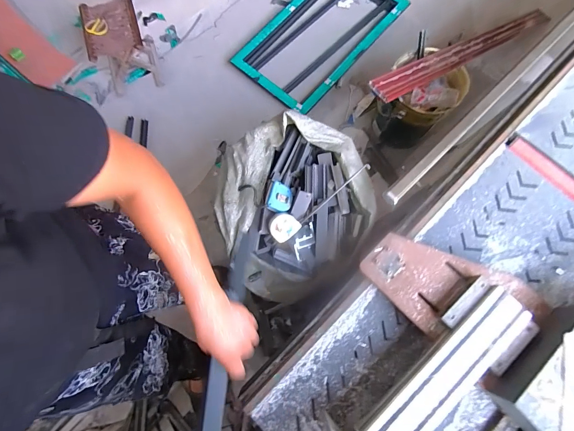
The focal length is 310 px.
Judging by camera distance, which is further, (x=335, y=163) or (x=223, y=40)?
(x=223, y=40)

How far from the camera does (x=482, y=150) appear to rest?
0.758m

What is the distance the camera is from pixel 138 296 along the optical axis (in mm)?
497

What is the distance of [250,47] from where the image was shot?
1600mm

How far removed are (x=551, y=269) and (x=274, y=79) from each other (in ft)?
4.579

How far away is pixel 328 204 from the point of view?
2.668 ft

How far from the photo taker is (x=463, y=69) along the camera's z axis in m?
1.278

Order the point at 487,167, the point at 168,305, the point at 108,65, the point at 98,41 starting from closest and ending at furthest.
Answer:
the point at 168,305, the point at 487,167, the point at 98,41, the point at 108,65

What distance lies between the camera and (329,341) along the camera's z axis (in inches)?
26.13

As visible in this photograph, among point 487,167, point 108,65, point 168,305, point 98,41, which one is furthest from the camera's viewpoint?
point 108,65

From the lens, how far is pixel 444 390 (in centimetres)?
57.3

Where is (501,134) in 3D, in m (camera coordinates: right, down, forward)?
(0.513, -0.195, 0.766)

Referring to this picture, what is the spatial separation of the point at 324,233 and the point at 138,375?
1.731 feet

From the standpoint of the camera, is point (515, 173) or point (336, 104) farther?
point (336, 104)

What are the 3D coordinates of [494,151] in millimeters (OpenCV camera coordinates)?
(495, -152, 763)

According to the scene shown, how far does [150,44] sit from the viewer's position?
1479 mm

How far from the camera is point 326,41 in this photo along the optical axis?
1.652 meters

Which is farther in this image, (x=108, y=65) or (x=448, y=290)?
(x=108, y=65)

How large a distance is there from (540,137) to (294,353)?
2.584 ft

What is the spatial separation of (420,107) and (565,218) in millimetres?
682

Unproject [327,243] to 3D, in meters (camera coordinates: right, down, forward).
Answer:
(0.103, 0.071, 0.798)

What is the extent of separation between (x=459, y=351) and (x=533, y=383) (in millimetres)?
115

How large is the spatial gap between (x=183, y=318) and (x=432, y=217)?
1.087 meters
